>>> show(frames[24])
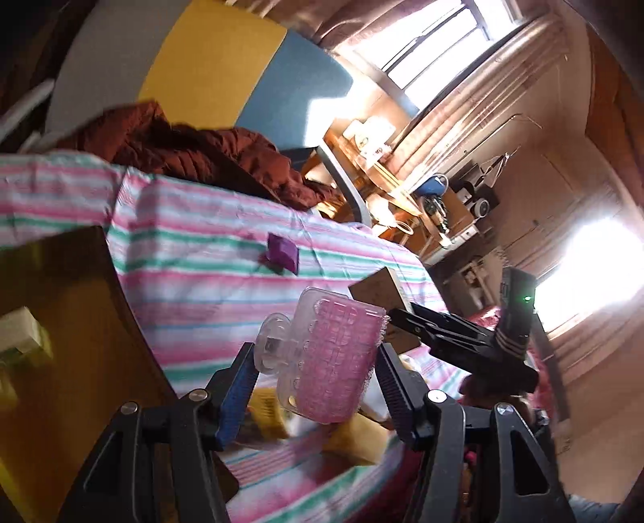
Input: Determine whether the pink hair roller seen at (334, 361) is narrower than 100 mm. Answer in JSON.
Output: {"result": true}
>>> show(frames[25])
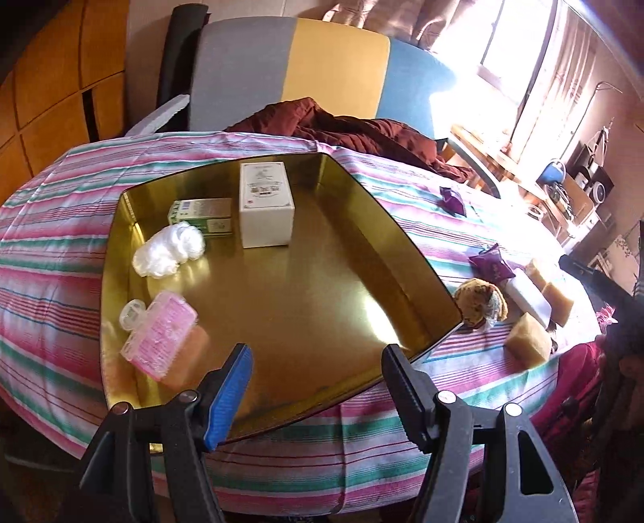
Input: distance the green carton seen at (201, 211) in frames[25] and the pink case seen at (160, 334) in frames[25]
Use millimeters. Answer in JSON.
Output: {"result_mm": 141}
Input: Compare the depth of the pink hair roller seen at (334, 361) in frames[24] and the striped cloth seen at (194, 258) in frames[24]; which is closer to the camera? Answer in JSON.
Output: {"result": "pink hair roller"}
